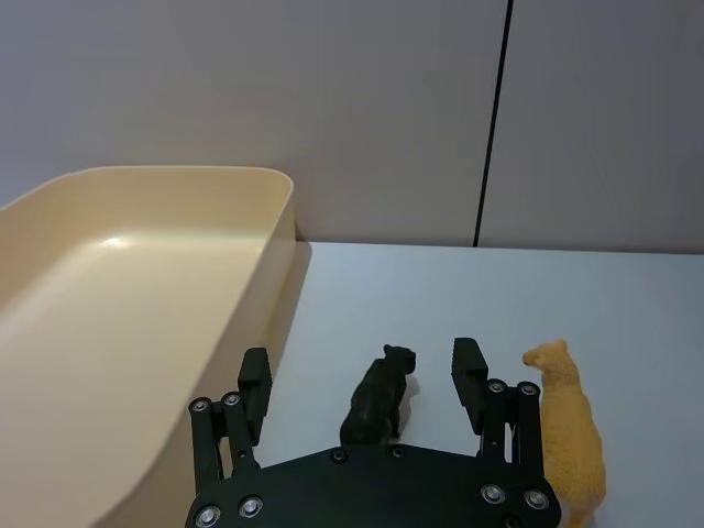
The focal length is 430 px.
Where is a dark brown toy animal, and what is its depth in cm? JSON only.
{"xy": [372, 420], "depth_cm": 23.5}
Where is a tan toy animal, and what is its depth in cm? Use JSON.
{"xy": [575, 473], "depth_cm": 19.3}
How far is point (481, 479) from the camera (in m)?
0.106
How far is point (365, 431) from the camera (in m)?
0.231
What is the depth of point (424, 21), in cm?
32.4
